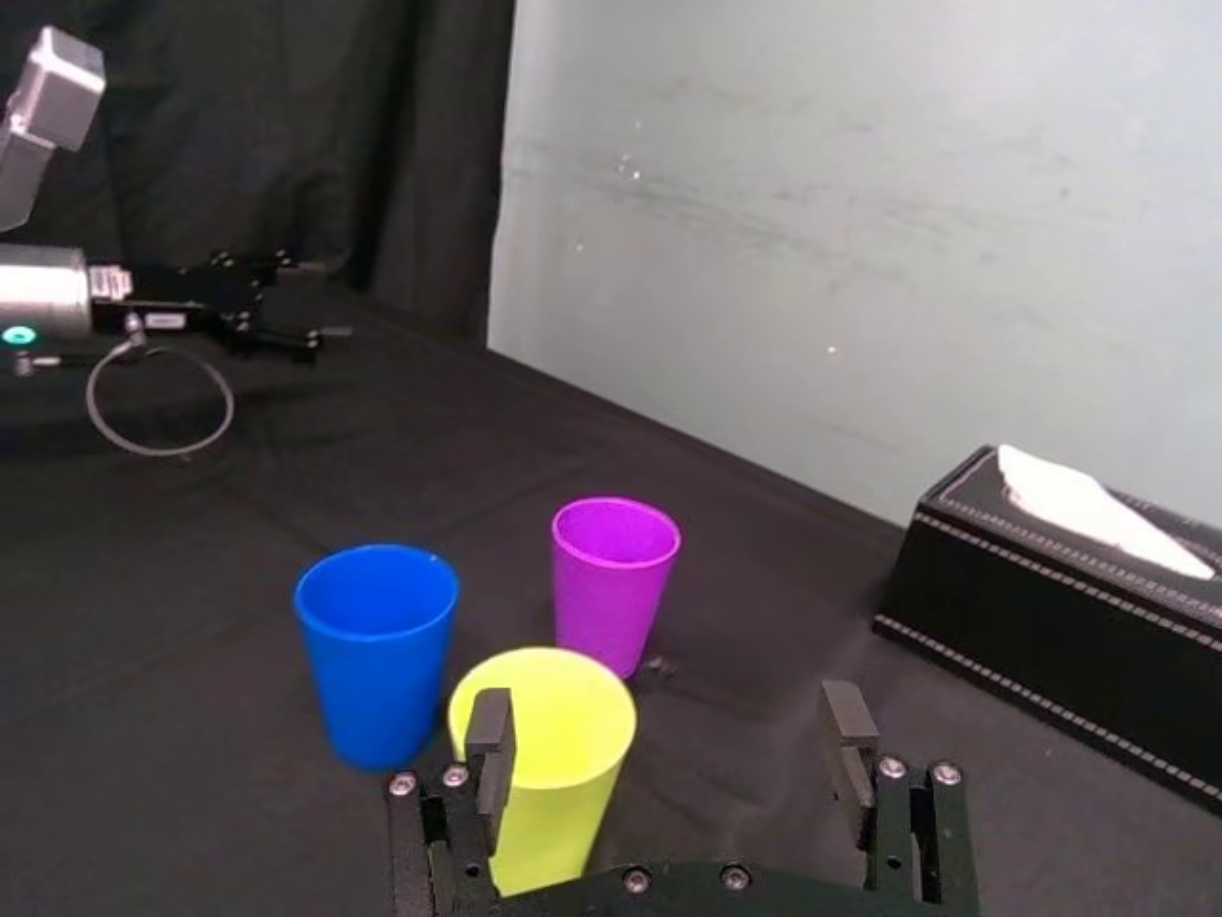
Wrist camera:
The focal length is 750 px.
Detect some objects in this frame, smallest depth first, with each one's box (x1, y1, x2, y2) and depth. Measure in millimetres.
1. yellow cup: [449, 648, 636, 896]; 291 mm
2. blue cup: [294, 544, 460, 770]; 346 mm
3. black tissue box: [874, 447, 1222, 814]; 374 mm
4. purple cup: [552, 497, 682, 678]; 412 mm

